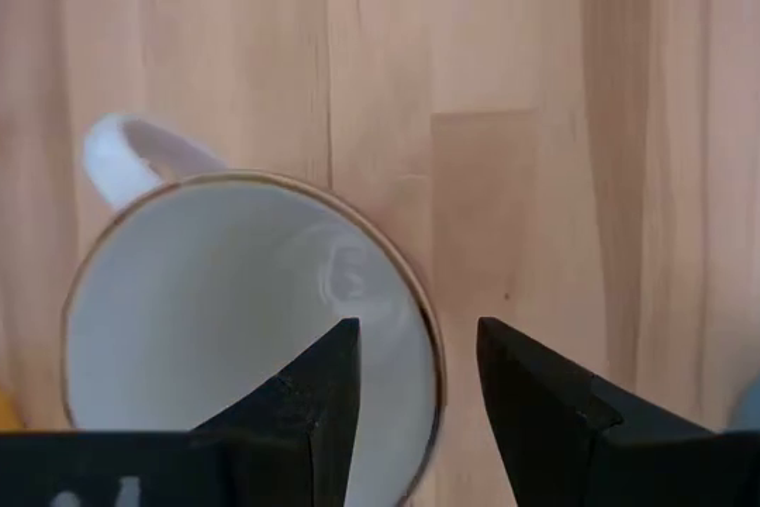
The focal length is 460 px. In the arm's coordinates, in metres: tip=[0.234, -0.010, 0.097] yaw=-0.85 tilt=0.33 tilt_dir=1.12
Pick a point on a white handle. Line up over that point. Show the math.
White handle: pixel (128, 142)
Going straight down, the gripper lands at: (434, 281)
Gap right in the image ≈ -0.078 m
Gap up in the image ≈ 0.047 m
Image right, in the arm's axes = (cos(yaw), sin(yaw)) = (cos(-0.85), sin(-0.85)) = (0.660, -0.751)
Image up, in the arm's axes = (-sin(yaw), cos(yaw)) = (0.751, 0.660)
Move = gap right * image right + gap up * image up = -0.078 * (0.660, -0.751) + 0.047 * (0.751, 0.660) = (-0.016, 0.090) m
Goal = tip + move = (0.234, -0.010) + (-0.016, 0.090) = (0.218, 0.080) m
Distance to move = sqrt((-0.016)^2 + 0.090^2) = 0.091 m
Lined up before the move (within 0.02 m)? 0.091 >= 0.02, so no
